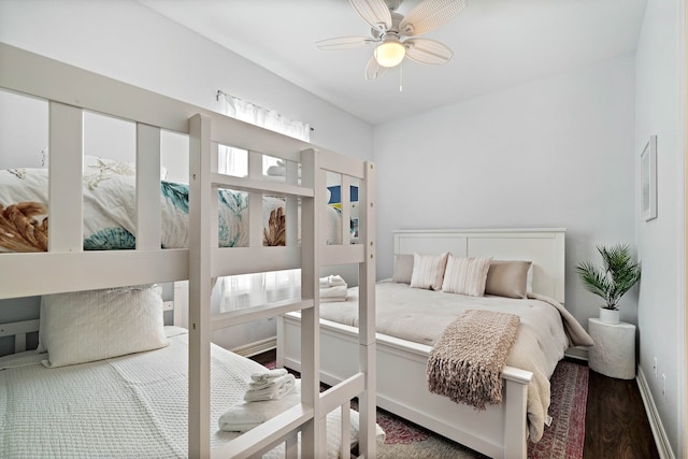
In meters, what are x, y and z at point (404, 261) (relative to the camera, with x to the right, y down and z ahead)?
(0.70, 0.37, 3.60)

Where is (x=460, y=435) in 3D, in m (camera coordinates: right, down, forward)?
(0.61, 1.08, 1.64)

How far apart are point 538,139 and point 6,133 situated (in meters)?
4.16

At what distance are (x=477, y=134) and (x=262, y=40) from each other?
8.20 ft

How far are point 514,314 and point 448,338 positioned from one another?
0.74 m

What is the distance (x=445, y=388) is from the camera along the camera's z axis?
1567 millimetres

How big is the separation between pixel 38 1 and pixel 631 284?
4.42 metres

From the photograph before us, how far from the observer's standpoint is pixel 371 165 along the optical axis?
4.30 feet

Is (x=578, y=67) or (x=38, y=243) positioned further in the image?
(x=578, y=67)

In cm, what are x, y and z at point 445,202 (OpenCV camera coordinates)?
(126, -33, 389)

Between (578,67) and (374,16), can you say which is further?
(578,67)

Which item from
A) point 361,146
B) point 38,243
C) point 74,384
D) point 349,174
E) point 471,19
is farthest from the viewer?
point 361,146

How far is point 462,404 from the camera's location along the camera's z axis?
163cm

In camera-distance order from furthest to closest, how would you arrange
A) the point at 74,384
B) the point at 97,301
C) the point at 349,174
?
the point at 97,301, the point at 74,384, the point at 349,174

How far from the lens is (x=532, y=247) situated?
3133mm

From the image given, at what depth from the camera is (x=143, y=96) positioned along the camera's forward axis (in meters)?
0.68

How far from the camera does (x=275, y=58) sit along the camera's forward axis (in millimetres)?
2826

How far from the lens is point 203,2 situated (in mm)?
2152

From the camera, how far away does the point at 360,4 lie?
1742mm

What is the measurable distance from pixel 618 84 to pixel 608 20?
2.43 feet

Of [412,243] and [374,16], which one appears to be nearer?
[374,16]

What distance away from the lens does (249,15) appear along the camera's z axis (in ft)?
7.48

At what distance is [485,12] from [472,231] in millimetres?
2096
